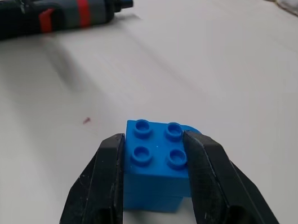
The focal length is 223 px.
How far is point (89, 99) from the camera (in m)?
0.175
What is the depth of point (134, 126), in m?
0.104
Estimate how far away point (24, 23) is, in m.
0.211
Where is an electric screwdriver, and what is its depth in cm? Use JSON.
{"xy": [39, 15], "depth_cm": 21.2}
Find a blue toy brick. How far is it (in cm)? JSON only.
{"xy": [156, 162], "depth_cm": 9.5}
